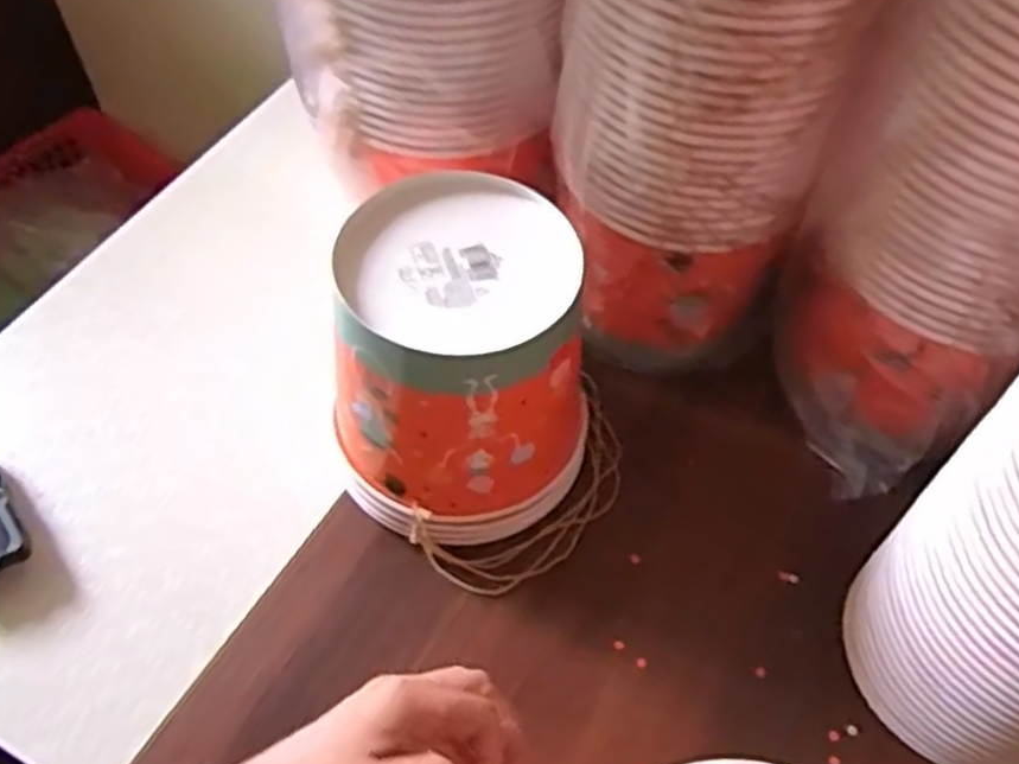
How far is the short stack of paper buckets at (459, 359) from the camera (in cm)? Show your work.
Opposite edges: (459, 172), (459, 546)
Physical size ≈ 21.9 cm
Apparent size = 546 - 172 = 374 px
Focal length ≈ 920 px
Depth = focal length × physical size / apparent size = 920 × 21.9 / 374 = 53.9 cm
